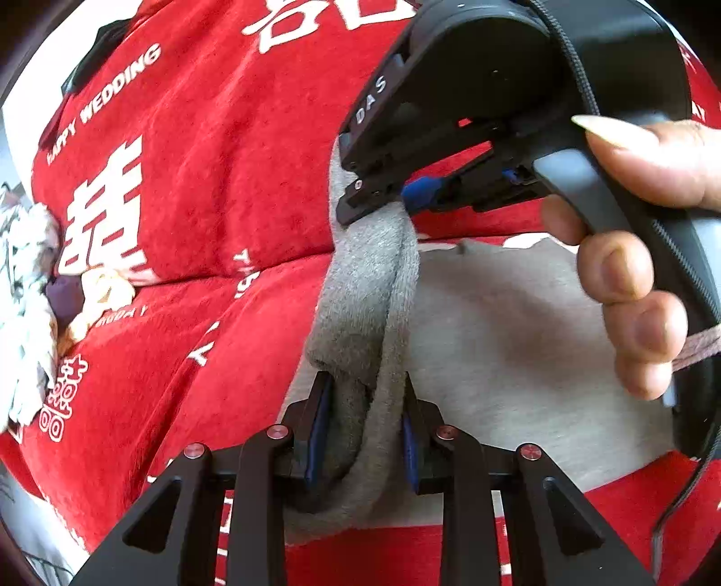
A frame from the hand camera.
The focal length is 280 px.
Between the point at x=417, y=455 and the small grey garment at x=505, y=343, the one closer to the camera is the point at x=417, y=455.
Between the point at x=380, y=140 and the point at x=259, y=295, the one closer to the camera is the point at x=380, y=140.
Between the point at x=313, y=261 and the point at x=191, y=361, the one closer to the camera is the point at x=191, y=361.
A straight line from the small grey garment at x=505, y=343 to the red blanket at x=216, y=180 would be 37.8cm long.
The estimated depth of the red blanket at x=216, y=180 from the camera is 30.3cm.
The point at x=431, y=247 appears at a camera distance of 35.2cm.
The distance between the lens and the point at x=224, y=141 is 27.5cm.
